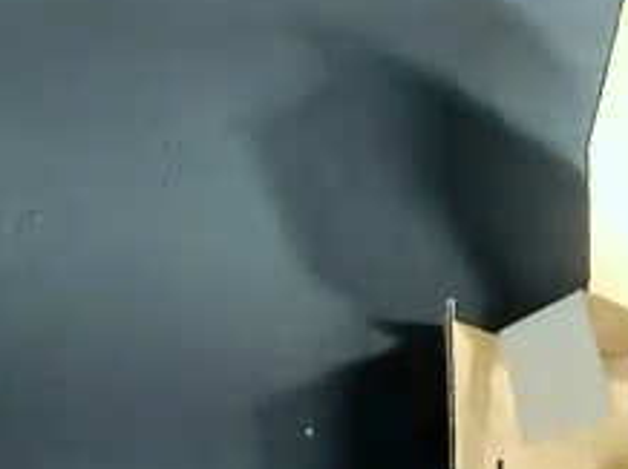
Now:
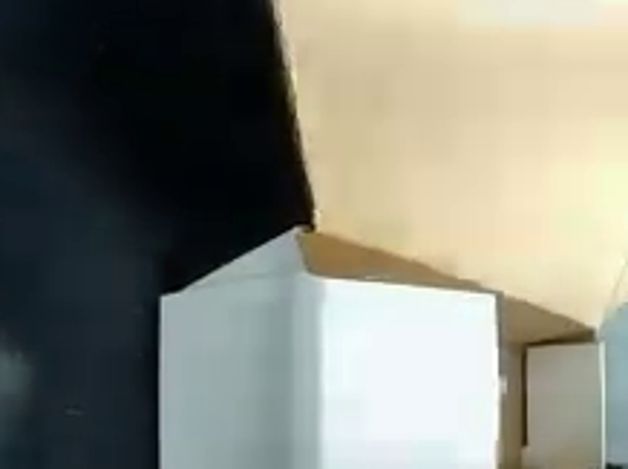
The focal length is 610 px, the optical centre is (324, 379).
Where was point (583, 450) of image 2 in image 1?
out of view
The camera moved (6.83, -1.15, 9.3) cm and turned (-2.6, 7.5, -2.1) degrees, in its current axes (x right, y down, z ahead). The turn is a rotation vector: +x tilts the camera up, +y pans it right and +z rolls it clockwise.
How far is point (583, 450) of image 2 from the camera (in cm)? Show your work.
Same point in image 1: out of view, so can't triangulate
Depth: about 24.0 cm
